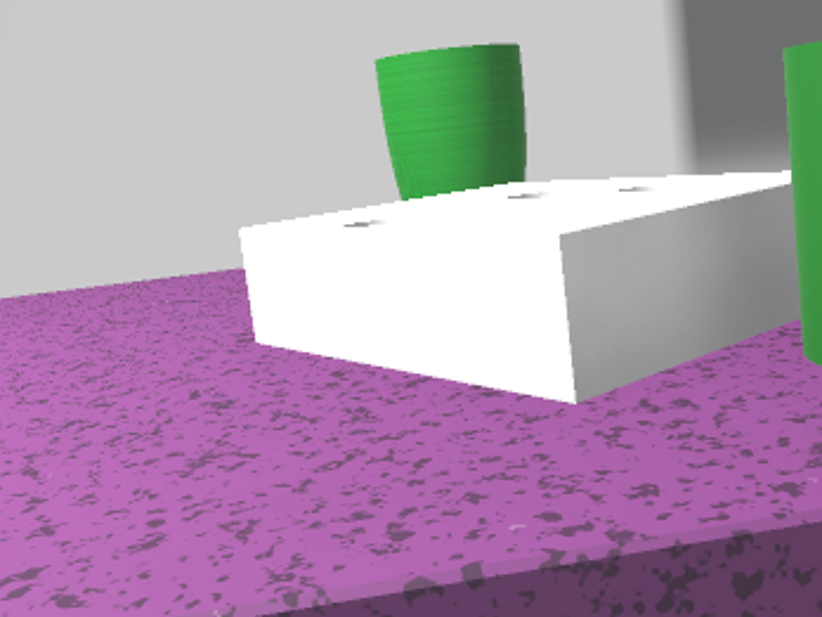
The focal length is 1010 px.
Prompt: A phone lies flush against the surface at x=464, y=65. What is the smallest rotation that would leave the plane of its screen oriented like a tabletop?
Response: ~90 degrees

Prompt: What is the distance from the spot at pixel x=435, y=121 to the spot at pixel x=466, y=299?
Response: ~29.9 cm

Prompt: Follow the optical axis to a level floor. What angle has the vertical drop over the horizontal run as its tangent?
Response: ~10 degrees

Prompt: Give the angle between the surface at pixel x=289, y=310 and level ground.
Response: ~90 degrees

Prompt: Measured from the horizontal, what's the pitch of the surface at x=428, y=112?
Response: ~88 degrees

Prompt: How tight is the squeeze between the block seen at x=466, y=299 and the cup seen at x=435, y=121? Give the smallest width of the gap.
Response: ~6.7 cm

